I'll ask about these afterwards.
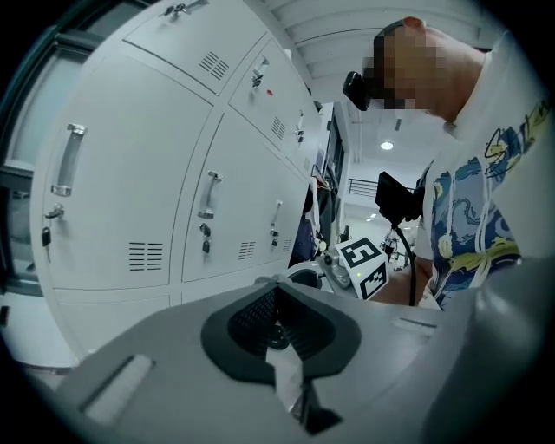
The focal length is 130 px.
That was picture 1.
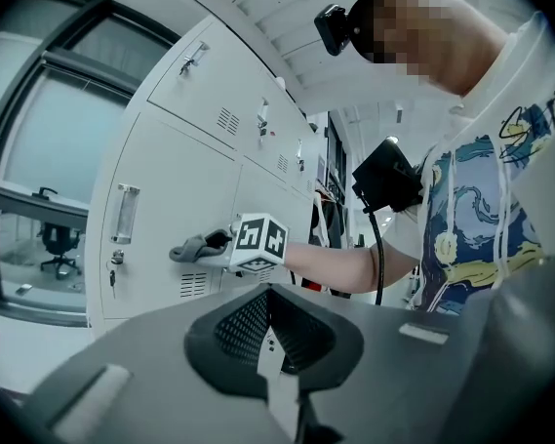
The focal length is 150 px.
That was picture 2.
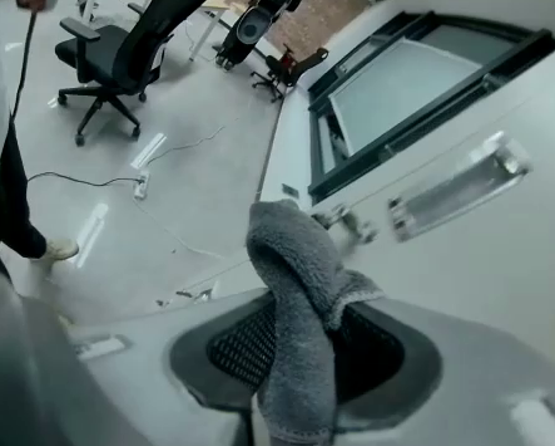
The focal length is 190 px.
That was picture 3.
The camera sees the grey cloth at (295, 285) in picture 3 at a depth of 0.096 metres.
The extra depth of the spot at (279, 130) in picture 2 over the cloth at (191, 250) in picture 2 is 0.290 metres.
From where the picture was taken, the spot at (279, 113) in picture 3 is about 2.571 metres away.
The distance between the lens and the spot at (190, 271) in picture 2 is 0.317 metres.
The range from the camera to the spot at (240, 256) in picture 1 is 0.411 metres.
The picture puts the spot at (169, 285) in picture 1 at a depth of 0.233 metres.
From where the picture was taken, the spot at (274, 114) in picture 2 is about 0.515 metres away.
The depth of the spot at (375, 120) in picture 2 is 3.862 metres.
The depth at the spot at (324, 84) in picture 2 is 1.300 metres.
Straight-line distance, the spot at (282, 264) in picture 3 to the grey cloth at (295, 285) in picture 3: 0.013 metres.
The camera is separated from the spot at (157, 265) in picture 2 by 0.253 metres.
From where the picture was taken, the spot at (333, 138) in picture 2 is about 4.534 metres away.
